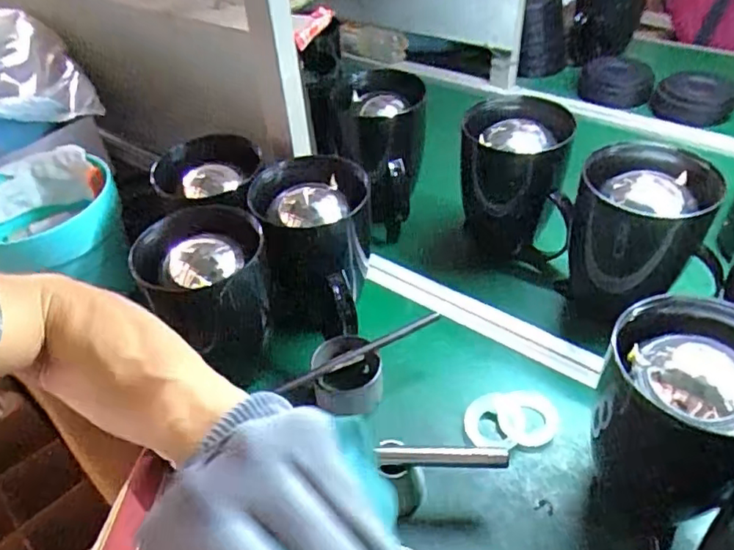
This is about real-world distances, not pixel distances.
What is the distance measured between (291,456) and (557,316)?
0.580 meters

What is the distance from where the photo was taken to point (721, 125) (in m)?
1.025

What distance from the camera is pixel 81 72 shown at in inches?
35.63

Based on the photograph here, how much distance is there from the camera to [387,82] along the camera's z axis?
830mm

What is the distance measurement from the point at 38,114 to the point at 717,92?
3.880ft

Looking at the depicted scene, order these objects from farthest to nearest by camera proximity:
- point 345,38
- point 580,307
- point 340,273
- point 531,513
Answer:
point 345,38 → point 580,307 → point 340,273 → point 531,513

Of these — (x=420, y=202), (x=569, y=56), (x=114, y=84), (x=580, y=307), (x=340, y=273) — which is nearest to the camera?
(x=340, y=273)

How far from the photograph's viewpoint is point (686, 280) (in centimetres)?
64.0

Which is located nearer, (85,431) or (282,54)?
(282,54)

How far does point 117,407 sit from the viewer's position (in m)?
0.318

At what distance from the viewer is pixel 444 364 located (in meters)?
0.678

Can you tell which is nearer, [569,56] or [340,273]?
[340,273]

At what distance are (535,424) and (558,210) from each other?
0.267 m

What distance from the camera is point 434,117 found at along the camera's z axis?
724 millimetres

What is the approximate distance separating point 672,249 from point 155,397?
1.746ft

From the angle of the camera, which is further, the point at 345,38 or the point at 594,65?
the point at 345,38

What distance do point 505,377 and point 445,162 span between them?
0.945 ft

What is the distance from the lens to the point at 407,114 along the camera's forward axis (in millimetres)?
779

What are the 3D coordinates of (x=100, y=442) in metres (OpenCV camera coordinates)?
(-0.399, 0.251, 0.844)

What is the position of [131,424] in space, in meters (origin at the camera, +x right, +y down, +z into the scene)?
(-0.130, 0.082, 0.311)

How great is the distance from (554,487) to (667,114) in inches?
31.54

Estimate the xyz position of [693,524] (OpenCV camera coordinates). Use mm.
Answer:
(272, 209, 501)

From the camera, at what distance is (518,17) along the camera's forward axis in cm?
106.4
